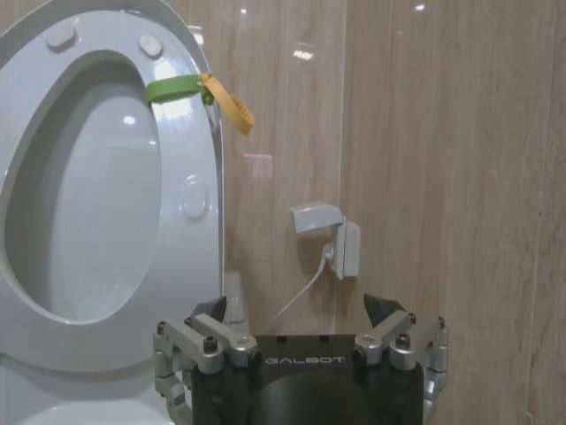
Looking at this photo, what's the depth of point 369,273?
around 0.689m
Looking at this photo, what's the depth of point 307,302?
around 0.765m
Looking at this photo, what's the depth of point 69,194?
around 0.444m
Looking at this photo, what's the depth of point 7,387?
around 0.352m
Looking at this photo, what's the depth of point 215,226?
around 0.382m
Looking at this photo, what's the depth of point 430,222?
around 0.467m
